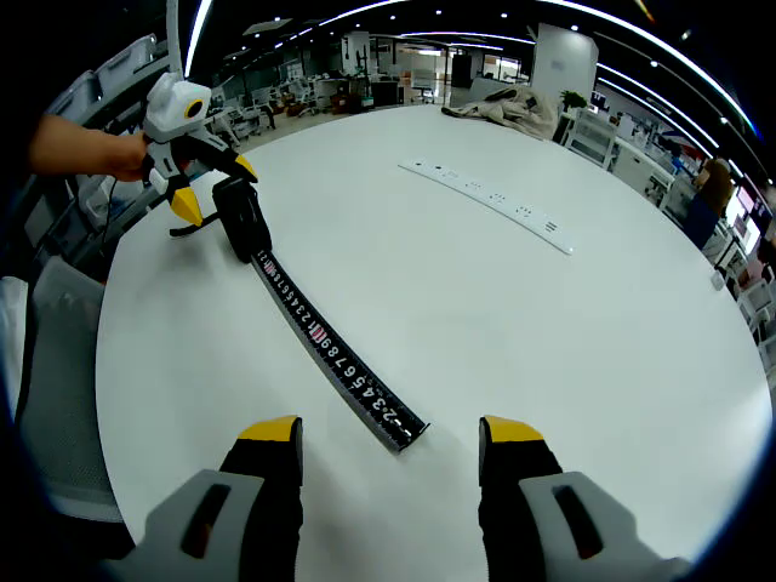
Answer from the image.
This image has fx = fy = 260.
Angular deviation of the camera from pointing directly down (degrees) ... 39
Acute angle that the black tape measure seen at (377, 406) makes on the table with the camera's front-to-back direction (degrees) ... 40
